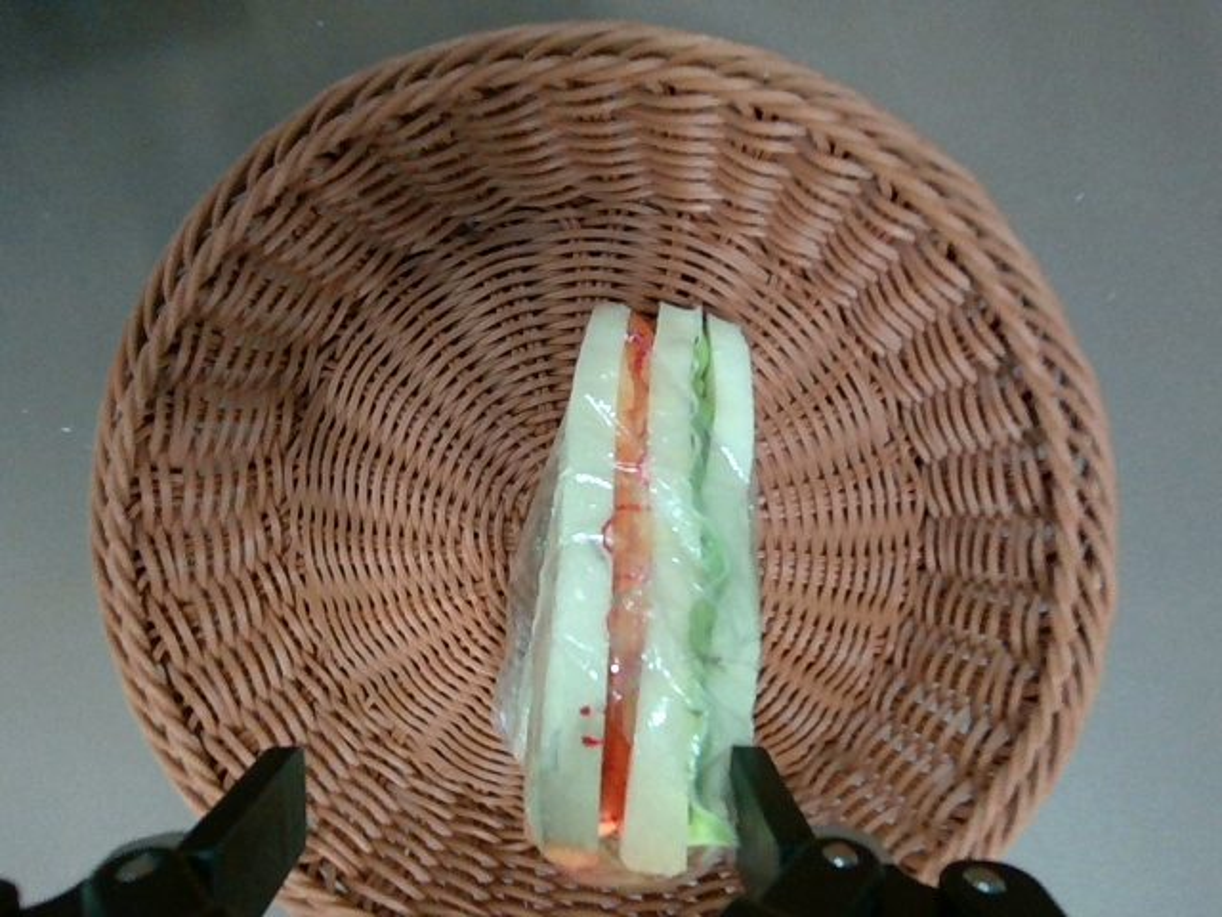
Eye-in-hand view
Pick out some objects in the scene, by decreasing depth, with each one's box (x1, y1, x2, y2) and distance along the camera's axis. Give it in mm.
1. brown wicker basket: [92, 23, 1115, 915], 248 mm
2. wrapped sandwich: [496, 304, 760, 886], 164 mm

